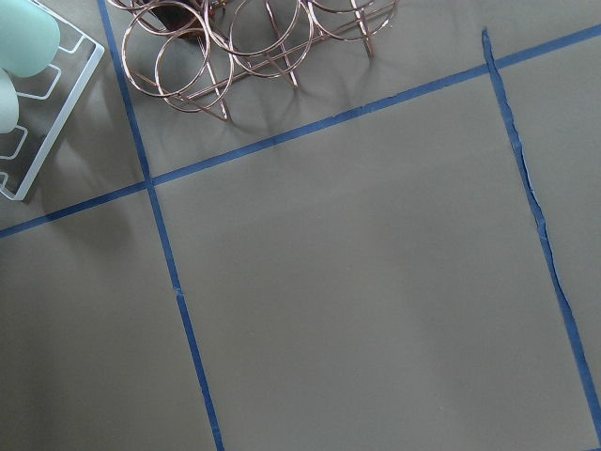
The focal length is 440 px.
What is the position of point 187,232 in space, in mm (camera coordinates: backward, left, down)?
(-517, 134, 5)

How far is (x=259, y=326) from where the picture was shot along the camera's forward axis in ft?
1.64

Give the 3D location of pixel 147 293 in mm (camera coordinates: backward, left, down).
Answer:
(-530, 186, 80)

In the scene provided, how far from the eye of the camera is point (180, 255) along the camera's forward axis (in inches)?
20.44

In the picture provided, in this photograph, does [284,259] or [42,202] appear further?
[42,202]

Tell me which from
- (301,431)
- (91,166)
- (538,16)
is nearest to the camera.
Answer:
(538,16)

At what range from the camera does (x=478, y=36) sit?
442 millimetres

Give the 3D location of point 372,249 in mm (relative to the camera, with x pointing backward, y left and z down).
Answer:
(-470, -77, 23)

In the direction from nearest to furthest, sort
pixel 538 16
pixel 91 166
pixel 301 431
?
pixel 538 16
pixel 301 431
pixel 91 166

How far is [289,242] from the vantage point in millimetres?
490

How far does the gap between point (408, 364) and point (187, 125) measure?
14.41 inches

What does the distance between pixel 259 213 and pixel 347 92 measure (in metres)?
0.17

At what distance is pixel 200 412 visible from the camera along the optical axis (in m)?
0.52

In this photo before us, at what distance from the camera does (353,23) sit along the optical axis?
468 millimetres

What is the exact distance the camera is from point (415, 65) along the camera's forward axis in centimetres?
45.6

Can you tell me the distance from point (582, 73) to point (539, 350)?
275mm

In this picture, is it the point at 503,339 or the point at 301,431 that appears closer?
the point at 503,339

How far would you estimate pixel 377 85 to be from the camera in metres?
0.47

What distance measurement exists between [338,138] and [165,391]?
362mm

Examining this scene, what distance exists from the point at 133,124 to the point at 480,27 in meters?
0.40

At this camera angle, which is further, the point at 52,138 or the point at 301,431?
the point at 52,138

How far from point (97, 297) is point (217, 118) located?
268 millimetres

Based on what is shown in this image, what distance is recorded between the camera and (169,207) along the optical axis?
20.51 inches
